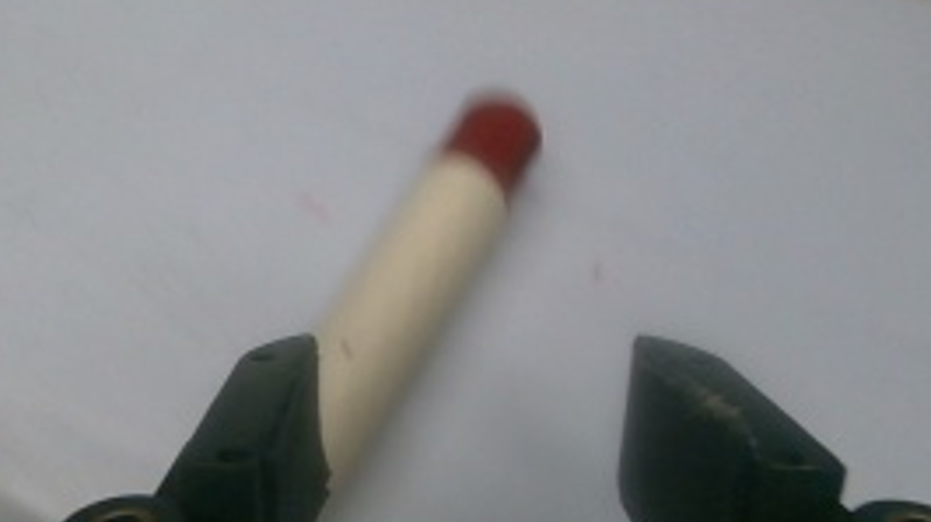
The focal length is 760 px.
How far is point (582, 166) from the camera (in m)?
0.208
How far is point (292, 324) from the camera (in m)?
0.177
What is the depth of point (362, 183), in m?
0.202
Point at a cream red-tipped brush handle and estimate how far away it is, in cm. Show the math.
Pixel: (379, 331)
Endpoints: (367, 256), (450, 309)
Span in the image = sqrt((450 - 367)^2 + (309 - 256)^2) = 98 px
Physical span ≈ 2.3 cm
Distance = focal length * physical span / span in the image = 760 * 2.3 / 98 = 17.8 cm
